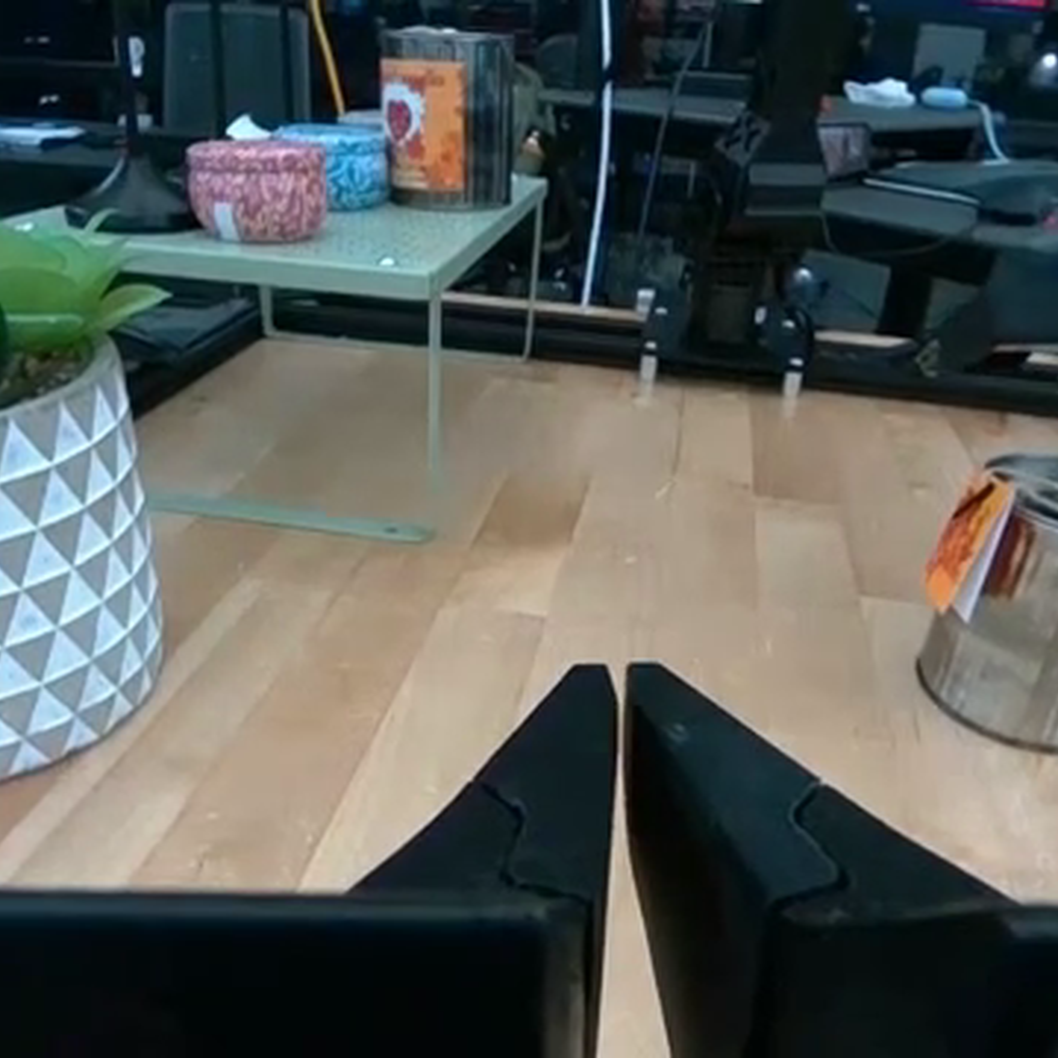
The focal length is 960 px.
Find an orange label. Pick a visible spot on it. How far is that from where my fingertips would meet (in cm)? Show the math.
Where the fingertips would meet: pixel (611, 706), depth ≈ 11.0 cm
Orange label: pixel (427, 83), depth ≈ 51.4 cm
Ahead = object depth - fingertip depth = 51.4 - 11.0 = 40.4 cm
Right of the fingertips ≈ -6.2 cm
Down from the fingertips ≈ -26.6 cm
Straight-line distance = √(ahead² + right² + down²) = √(40.4² + (-6.2)² + (-26.6)²) = 48.8 cm
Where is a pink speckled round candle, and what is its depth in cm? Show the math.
Location: (257, 177)
Opposite edges: (189, 192), (324, 192)
Span in pixels = 324 - 189 = 135 px
Real span ≈ 6.1 cm
Distance = focal length · real span / span in pixels = 960 · 6.1 / 135 = 43.4 cm
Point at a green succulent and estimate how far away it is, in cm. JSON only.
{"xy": [39, 274], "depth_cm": 27.4}
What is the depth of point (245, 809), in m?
0.30
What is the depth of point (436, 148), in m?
0.53
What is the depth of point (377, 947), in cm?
3.5
